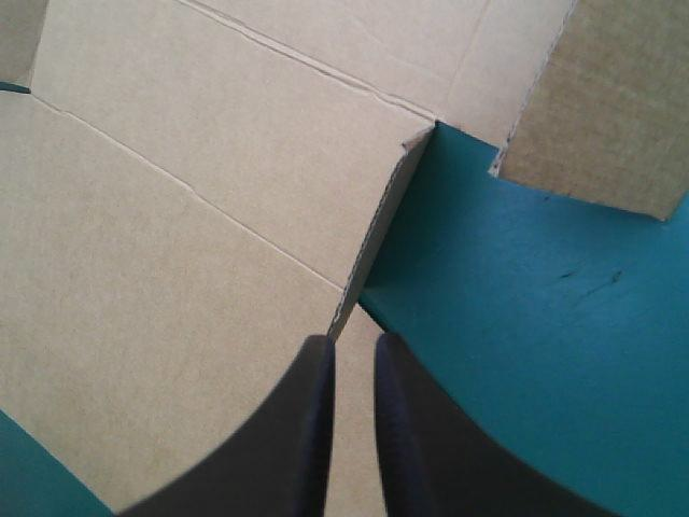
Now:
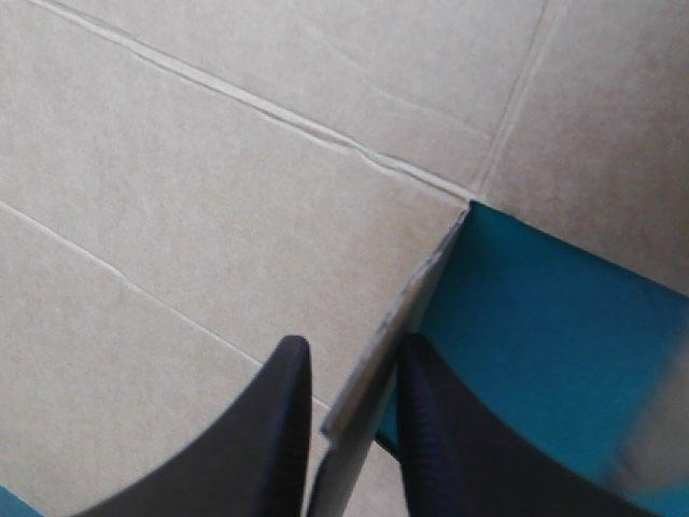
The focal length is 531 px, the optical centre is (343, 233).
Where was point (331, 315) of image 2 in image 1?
[340, 206]
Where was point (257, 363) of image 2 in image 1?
[281, 252]
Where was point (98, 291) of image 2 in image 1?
[168, 206]
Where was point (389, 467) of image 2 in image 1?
[363, 325]
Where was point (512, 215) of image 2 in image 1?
[459, 129]
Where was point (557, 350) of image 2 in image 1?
[476, 215]
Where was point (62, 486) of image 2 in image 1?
[75, 402]
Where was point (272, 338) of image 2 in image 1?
[296, 229]
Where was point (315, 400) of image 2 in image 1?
[319, 276]
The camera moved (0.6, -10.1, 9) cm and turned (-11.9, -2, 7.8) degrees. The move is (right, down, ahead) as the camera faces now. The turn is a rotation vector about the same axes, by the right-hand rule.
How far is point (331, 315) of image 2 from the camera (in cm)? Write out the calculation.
In image 1: (340, 206)
Lens distortion: small
With the camera's turn undone = (340, 206) rotated by (11.9, 2, -7.8) degrees = (347, 92)
Shift in y = 92 - 315 = -223 px
Pixels from centre = 92 - 233 = -141 px
Depth = (focal length × move down - pixels from centre × move ahead) / shift = (531 × (-10.1) - (-141) × 9) / (-223) = (-5363.1 - (-1269)) / (-223) = -4094.1 / (-223) = 18.4 cm
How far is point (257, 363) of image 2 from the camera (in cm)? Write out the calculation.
In image 1: (281, 252)
Lens distortion: small
With the camera's turn undone = (281, 252) rotated by (11.9, 2, -7.8) degrees = (295, 148)
Shift in y = 148 - 363 = -215 px
Pixels from centre = 148 - 233 = -85 px
Depth = (focal length × move down - pixels from centre × move ahead) / shift = (531 × (-10.1) - (-85) × 9) / (-215) = (-5363.1 - (-765)) / (-215) = -4598.1 / (-215) = 21.4 cm
